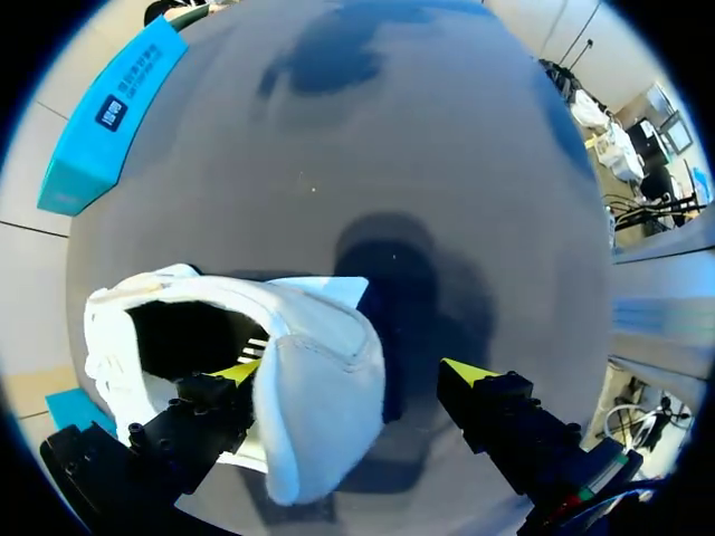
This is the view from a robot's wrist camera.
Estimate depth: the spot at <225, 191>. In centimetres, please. 17 centimetres
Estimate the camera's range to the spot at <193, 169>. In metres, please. 0.18 metres
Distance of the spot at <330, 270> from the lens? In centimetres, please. 16 centimetres
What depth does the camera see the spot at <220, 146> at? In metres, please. 0.18 metres
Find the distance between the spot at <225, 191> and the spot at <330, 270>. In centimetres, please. 12 centimetres
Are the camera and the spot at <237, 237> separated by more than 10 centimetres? yes
